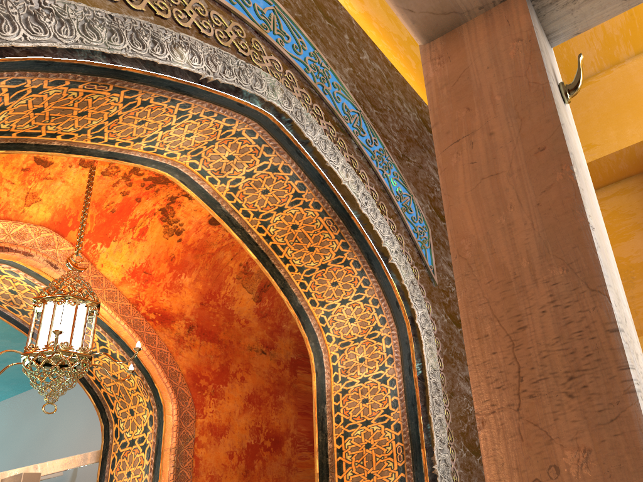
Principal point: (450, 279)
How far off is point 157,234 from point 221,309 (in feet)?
4.44

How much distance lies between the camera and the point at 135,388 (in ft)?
20.1

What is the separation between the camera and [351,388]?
4.93 metres

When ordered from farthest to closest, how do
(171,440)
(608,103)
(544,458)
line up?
1. (608,103)
2. (171,440)
3. (544,458)

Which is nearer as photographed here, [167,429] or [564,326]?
[564,326]

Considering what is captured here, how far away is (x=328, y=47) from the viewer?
5.08 meters

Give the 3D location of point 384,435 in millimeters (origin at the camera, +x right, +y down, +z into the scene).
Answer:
(-544, 1349, 4608)

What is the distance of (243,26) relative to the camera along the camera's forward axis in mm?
3932

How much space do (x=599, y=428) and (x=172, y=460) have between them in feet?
20.3

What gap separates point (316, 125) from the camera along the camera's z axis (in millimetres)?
4207

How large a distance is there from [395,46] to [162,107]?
3.68 metres

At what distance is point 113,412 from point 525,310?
6976mm

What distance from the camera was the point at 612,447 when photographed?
75cm

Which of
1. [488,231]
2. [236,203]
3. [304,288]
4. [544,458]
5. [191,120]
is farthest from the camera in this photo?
[304,288]

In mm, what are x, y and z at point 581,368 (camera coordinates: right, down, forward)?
(200, 135, 805)

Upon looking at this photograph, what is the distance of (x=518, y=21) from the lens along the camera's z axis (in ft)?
3.56

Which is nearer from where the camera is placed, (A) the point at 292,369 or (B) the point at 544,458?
(B) the point at 544,458

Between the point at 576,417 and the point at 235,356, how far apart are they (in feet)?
23.1

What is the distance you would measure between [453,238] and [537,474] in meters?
0.44

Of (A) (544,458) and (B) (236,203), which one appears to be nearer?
(A) (544,458)

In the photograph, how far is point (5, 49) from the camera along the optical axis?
229 centimetres

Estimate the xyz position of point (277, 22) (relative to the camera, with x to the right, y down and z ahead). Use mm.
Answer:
(-1446, -2101, 4369)

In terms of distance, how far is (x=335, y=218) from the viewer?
4568mm
